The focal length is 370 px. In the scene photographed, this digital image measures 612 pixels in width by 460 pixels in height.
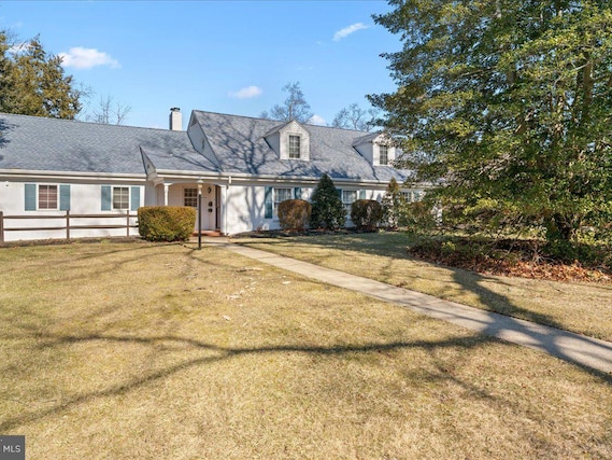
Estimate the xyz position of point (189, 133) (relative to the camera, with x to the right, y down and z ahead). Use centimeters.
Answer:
(-652, -543, 2029)

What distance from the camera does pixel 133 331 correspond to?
4420 millimetres

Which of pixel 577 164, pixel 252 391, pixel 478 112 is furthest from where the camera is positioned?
pixel 478 112

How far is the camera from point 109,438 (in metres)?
2.47

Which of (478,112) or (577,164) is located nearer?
(577,164)

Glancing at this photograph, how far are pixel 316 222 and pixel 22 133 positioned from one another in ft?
45.4

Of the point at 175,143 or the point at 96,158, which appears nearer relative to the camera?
the point at 96,158

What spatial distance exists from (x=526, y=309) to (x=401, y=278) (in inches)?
94.3

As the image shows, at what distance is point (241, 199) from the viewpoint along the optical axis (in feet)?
55.0

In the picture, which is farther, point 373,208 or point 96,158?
point 373,208

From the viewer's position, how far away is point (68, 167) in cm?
1471

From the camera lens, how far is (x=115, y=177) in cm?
1533

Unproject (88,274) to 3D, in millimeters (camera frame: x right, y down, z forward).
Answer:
(-4636, 939, 7650)

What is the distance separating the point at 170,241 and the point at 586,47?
12.7m

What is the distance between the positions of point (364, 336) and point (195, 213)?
10.5 meters

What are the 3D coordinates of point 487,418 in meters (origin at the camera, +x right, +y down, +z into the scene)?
(1.31, 1.35, 2.67)

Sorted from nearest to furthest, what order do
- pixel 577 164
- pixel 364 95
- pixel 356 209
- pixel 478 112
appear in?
pixel 577 164, pixel 478 112, pixel 364 95, pixel 356 209

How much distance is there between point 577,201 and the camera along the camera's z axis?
739cm

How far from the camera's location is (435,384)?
3.16 metres

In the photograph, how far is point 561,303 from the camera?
566 cm

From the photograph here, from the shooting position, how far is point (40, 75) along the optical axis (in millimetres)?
24207

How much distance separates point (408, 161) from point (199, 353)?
349 inches

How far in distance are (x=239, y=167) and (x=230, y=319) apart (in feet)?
42.5
